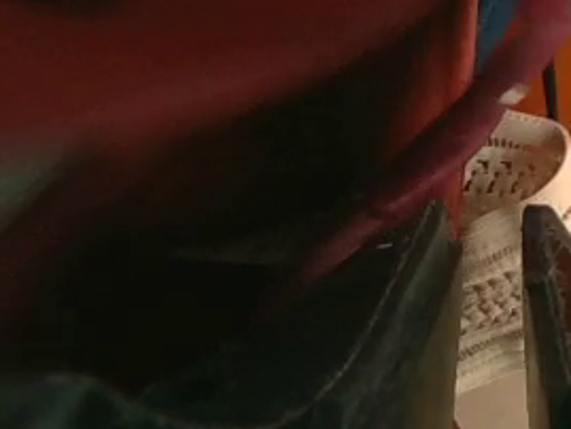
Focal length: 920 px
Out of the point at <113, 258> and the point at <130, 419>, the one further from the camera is the point at <113, 258>.
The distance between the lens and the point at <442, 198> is 130mm.
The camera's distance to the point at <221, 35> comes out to 115mm.
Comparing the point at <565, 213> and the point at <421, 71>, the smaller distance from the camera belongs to the point at <421, 71>.
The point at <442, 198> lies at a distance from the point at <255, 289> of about 28mm.
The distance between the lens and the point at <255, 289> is 131mm.
